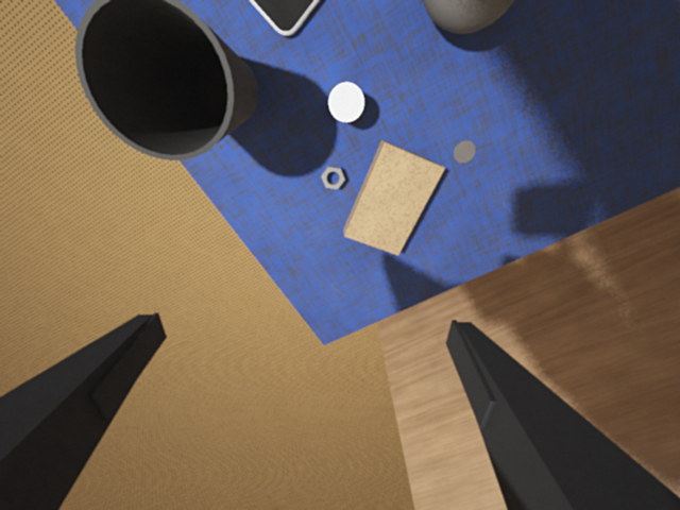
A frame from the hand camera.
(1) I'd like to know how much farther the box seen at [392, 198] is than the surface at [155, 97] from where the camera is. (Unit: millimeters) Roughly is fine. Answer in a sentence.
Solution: I'd say 78 mm.
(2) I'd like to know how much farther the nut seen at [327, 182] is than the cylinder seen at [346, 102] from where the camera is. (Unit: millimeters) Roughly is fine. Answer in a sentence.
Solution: I'd say 50 mm.
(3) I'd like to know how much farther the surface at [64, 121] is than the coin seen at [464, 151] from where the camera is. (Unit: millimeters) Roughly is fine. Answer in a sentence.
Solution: I'd say 809 mm.
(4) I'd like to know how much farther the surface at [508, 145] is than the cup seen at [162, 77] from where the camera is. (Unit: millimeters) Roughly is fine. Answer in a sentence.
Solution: I'd say 73 mm.
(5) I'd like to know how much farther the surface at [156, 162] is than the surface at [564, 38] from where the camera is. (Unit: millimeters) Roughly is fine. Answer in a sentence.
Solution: I'd say 915 mm.
